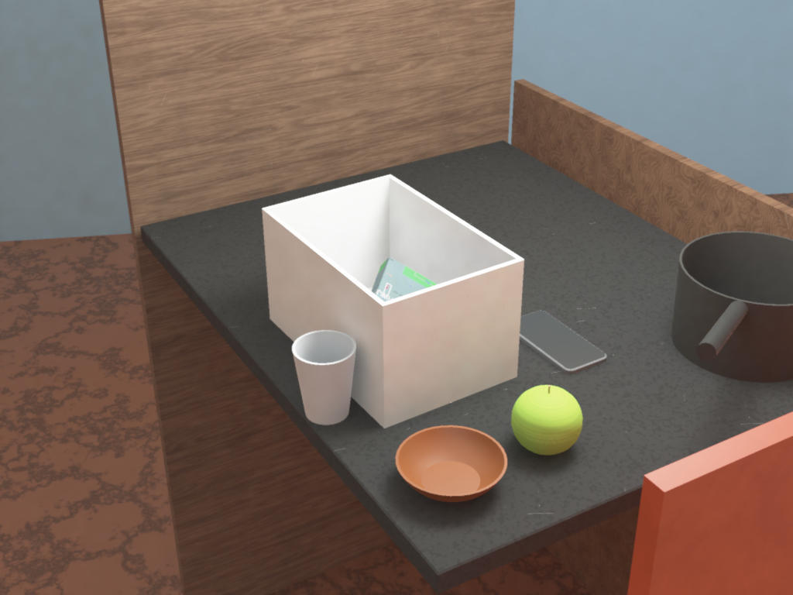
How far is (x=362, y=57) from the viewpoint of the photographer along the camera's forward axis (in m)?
1.853

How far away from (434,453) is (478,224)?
2.015 feet

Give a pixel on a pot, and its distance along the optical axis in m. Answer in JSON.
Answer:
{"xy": [744, 278], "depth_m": 1.527}

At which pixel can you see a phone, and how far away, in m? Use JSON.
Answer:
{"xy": [558, 343], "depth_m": 1.452}

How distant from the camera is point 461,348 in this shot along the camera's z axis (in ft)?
4.331

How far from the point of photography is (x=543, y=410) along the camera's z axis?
4.006 feet

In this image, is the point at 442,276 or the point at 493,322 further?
the point at 442,276

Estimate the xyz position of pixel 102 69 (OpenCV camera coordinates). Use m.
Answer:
(-0.931, -0.722, 3.468)

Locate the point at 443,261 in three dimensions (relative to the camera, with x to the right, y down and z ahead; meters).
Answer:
(0.063, -0.048, 1.464)

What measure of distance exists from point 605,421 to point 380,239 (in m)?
0.437

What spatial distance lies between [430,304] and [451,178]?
0.712 meters

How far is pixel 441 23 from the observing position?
1903 mm

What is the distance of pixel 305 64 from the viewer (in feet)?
5.916

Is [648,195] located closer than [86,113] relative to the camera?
Yes

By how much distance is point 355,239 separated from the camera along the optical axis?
5.056 ft

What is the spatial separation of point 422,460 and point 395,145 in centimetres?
86.0

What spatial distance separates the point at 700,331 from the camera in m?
1.395

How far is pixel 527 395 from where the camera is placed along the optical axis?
124.5 centimetres

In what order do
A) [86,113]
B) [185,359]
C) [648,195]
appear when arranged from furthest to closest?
[86,113]
[185,359]
[648,195]
